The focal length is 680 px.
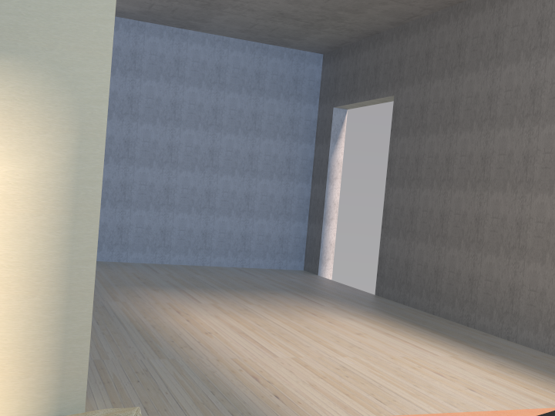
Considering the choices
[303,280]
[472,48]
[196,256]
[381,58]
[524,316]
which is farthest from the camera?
[196,256]

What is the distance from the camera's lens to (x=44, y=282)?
265cm

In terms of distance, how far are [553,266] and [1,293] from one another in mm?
3657

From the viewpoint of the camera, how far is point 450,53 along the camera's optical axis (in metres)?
6.11

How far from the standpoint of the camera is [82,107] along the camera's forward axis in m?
2.66

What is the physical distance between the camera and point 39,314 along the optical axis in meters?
2.64

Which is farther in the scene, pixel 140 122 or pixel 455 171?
pixel 140 122

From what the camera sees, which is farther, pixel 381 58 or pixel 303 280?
pixel 303 280

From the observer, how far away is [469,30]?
5.88m

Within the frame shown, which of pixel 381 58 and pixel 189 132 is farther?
pixel 189 132

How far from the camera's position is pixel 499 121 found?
5.40m

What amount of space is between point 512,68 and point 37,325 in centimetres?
413

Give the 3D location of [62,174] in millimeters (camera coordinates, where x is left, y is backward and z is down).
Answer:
(824, -2649, -127)

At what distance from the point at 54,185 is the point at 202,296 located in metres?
3.40

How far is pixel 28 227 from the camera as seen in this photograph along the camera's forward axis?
2615 millimetres

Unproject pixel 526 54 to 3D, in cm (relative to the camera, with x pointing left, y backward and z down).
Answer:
(-189, -517, -117)

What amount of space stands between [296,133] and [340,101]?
786 mm

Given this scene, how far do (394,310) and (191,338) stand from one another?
2404 mm

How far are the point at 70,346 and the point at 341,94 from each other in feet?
19.6

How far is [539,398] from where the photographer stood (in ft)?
11.5

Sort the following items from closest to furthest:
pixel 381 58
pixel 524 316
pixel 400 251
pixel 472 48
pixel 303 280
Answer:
1. pixel 524 316
2. pixel 472 48
3. pixel 400 251
4. pixel 381 58
5. pixel 303 280

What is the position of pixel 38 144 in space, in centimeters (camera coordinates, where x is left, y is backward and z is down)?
(90, -261, -24)

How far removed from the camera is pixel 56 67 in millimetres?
2626
